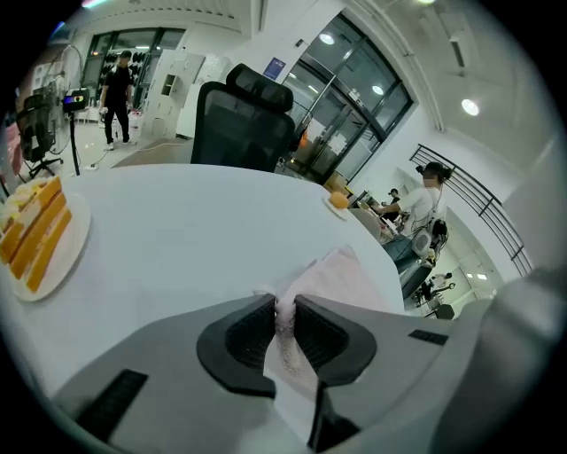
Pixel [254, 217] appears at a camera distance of 0.26 m.
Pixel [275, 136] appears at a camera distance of 0.67 m.
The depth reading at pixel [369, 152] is 3.90 m.
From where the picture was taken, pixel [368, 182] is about 4.26 m away.
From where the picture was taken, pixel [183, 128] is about 2.00 m away.
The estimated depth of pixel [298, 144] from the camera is 2.97 m.
